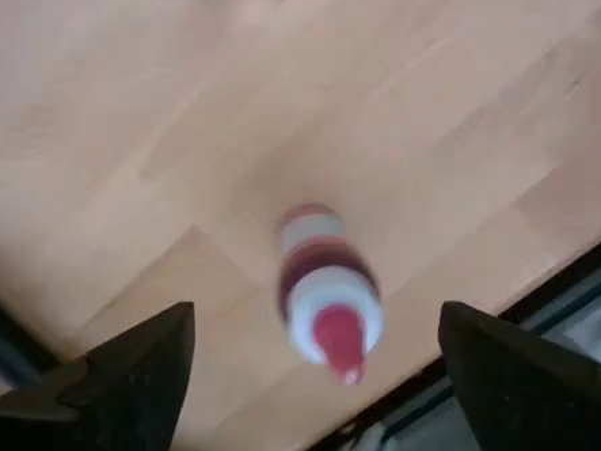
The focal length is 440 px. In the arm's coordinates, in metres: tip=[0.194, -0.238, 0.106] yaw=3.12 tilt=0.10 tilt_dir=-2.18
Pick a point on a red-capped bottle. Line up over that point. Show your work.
Red-capped bottle: pixel (326, 294)
Spot straight below the gripper: (270, 217)
Offset right in the image ≈ 0.013 m
Offset up in the image ≈ -0.011 m
Image right, in the arm's axes = (cos(yaw), sin(yaw)) = (cos(3.12), sin(3.12)) = (-1.000, 0.022)
Image up, in the arm's axes = (-sin(yaw), cos(yaw)) = (-0.022, -1.000)
Move = offset right × image right + offset up × image up = 0.013 × (-1.000, 0.022) + (-0.011) × (-0.022, -1.000) = (-0.013, 0.011) m
Target = tip + move = (0.194, -0.238) + (-0.013, 0.011) = (0.181, -0.227) m
Distance to move = √((-0.013)² + 0.011²) = 0.017 m
Already lined up (within 0.02 m)? 0.017 < 0.02, so yes
